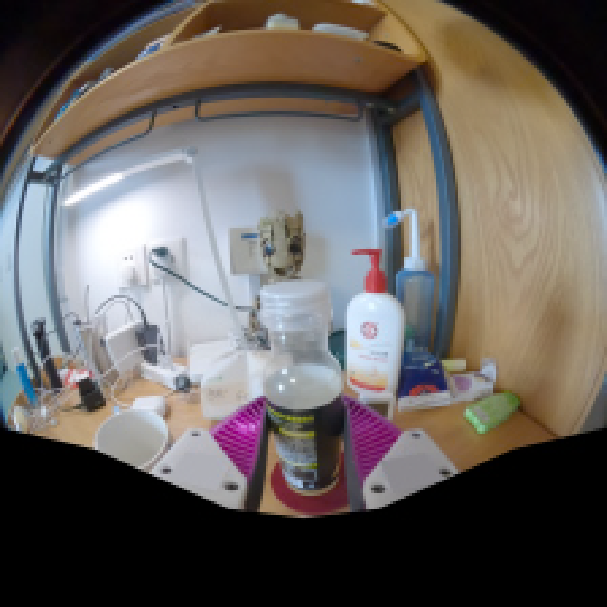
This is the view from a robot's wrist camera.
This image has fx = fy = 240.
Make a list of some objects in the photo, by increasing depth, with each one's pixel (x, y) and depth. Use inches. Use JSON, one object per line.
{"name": "white plastic bottle", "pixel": [375, 321], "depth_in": 10.9}
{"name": "robot figurine", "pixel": [283, 237], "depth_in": 12.3}
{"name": "white desk lamp", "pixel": [188, 155], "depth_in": 12.4}
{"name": "white power strip", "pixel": [169, 375], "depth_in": 13.0}

